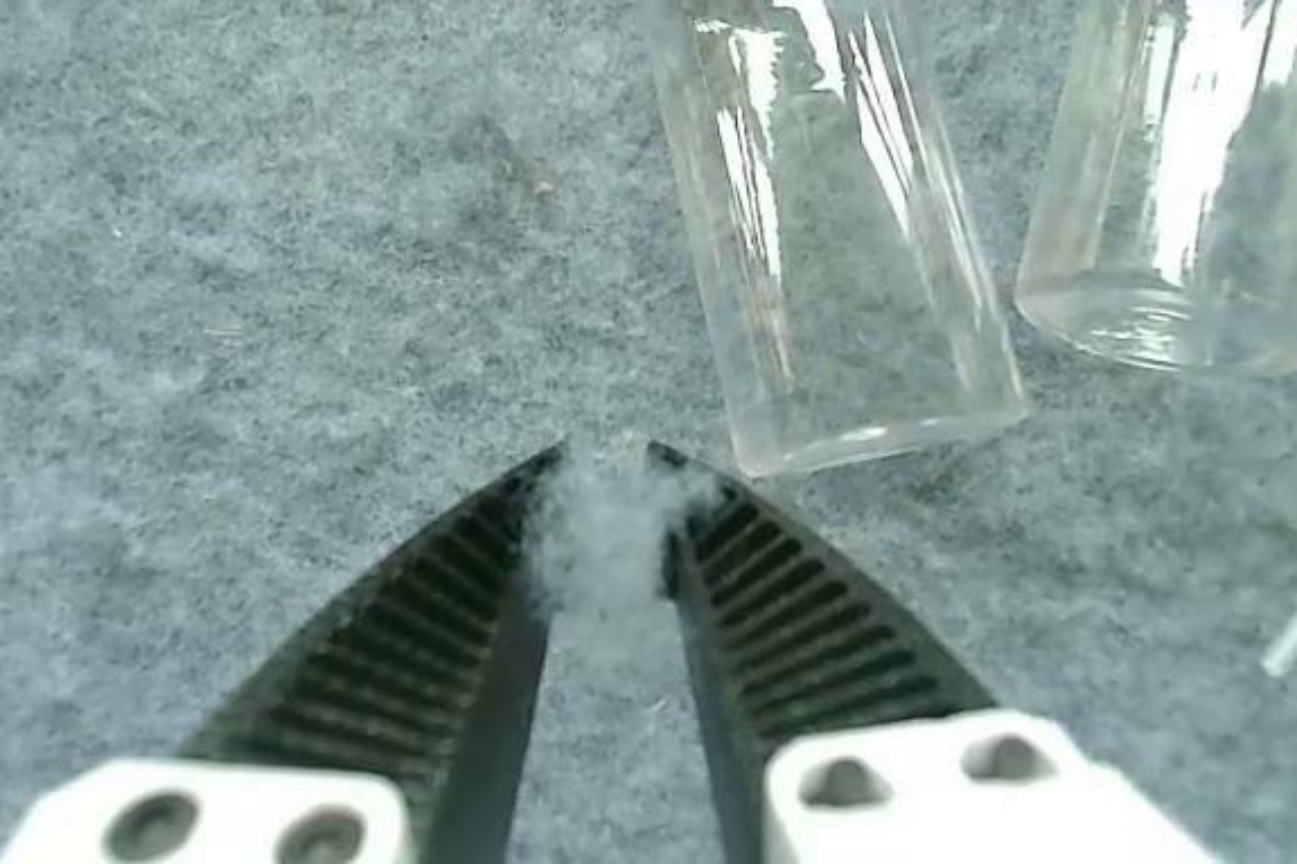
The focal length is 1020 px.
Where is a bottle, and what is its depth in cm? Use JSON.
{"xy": [846, 287], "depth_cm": 17.4}
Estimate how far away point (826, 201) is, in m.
0.177
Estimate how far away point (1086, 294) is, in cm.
17.1
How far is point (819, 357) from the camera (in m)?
0.171
